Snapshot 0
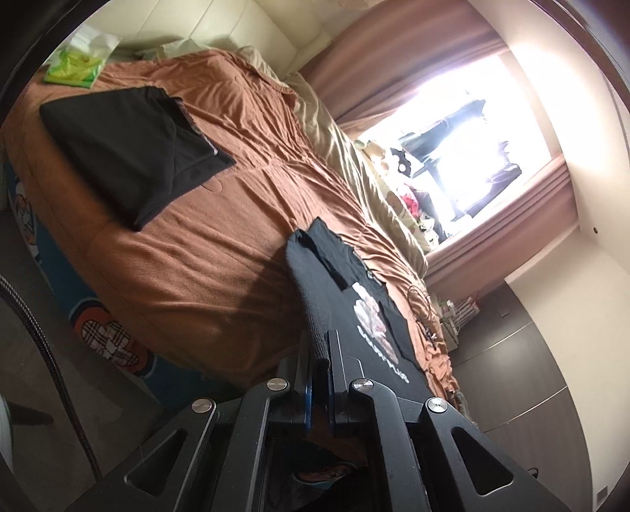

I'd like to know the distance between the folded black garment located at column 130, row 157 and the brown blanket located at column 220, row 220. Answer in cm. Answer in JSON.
{"answer_cm": 17.9}
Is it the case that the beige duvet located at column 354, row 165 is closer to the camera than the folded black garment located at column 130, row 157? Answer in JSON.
{"answer": false}
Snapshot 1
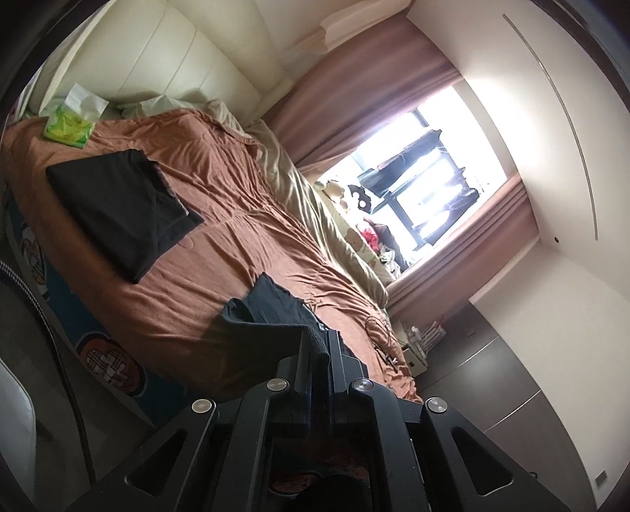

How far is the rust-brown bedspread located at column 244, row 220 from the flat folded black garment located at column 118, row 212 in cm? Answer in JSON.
{"answer_cm": 54.6}
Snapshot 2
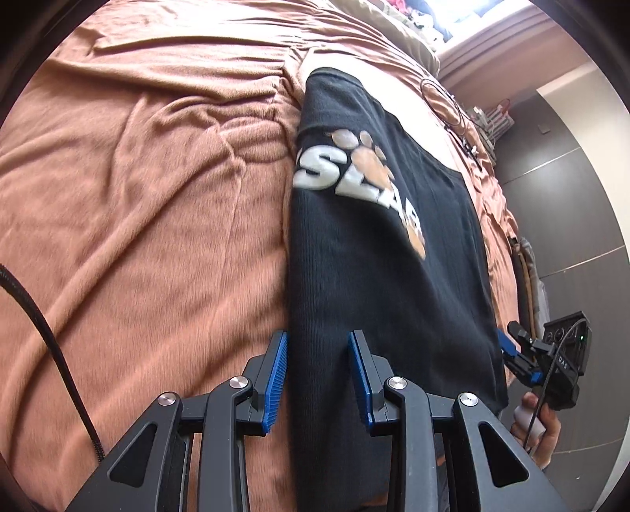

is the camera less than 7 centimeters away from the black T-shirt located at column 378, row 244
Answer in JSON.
{"answer": false}
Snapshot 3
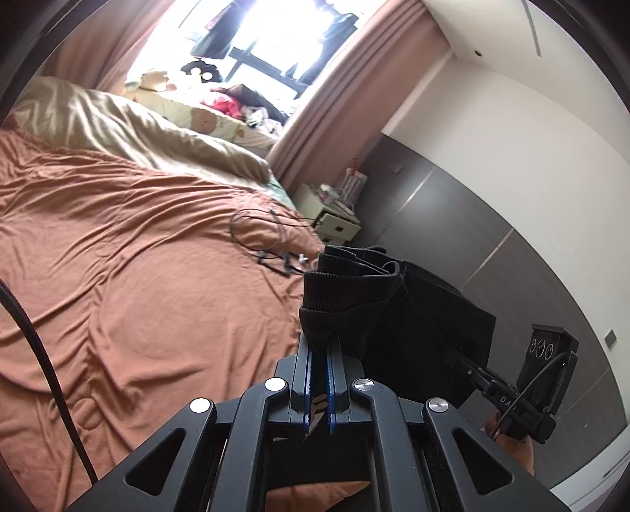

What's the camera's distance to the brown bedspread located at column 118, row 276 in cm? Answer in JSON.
{"answer_cm": 36.9}
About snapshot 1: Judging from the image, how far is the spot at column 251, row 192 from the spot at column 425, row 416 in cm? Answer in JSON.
{"answer_cm": 108.8}
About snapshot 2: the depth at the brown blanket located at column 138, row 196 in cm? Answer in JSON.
{"answer_cm": 9.0}
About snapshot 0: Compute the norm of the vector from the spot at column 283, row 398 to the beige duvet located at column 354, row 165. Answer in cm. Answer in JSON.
{"answer_cm": 137.9}
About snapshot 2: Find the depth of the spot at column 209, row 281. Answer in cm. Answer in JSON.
{"answer_cm": 10.4}
